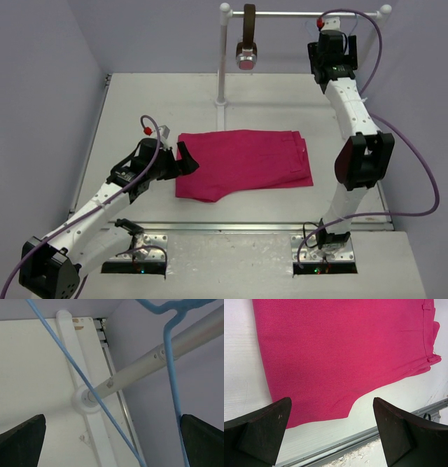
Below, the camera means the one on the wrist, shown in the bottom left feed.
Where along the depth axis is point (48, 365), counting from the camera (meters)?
0.436 meters
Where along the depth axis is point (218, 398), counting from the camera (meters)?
0.354 meters
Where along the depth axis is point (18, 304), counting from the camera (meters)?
0.399 meters
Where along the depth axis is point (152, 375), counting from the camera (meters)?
0.467 meters
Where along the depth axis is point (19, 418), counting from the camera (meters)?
0.385 meters
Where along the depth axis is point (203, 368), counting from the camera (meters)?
0.367 meters
